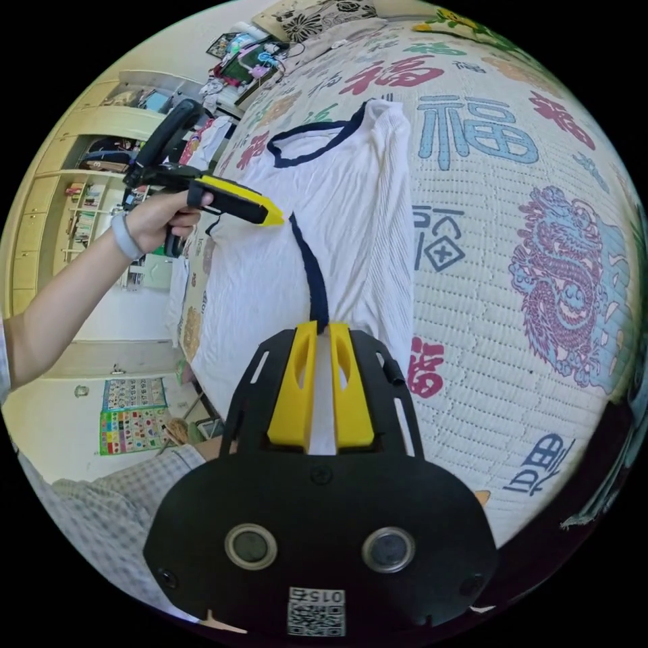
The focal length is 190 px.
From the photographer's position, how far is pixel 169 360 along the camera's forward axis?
73.26 inches

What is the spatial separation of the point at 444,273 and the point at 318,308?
0.387 ft

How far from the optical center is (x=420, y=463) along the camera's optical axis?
1.76 inches

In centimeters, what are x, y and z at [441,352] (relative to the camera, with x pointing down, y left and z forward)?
(1.8, -8.7, 12.6)

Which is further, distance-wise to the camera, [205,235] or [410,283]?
[205,235]

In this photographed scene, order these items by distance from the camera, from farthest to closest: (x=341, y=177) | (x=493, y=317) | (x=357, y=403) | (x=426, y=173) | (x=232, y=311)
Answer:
(x=232, y=311), (x=341, y=177), (x=426, y=173), (x=493, y=317), (x=357, y=403)

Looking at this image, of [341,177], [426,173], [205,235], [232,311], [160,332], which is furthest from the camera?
[160,332]

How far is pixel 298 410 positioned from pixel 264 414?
0.013 m

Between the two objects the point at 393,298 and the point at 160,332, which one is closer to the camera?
the point at 393,298

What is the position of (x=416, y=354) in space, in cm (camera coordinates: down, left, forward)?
(2.1, -7.2, 13.8)

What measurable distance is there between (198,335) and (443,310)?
0.552m

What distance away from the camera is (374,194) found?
15.6cm

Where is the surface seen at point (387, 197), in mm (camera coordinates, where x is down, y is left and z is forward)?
(-123, -59, 149)

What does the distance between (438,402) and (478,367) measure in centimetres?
4.1

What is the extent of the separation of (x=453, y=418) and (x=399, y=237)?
154mm

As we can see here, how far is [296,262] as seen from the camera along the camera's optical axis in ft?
0.712

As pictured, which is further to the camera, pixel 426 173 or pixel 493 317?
pixel 426 173

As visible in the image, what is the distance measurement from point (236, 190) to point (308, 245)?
0.114 meters

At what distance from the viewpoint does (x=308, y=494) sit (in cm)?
3.9

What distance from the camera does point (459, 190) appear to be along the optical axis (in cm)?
10.9

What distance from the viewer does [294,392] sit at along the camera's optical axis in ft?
0.245

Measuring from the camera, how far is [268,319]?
244mm

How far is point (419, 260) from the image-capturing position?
13.6 centimetres
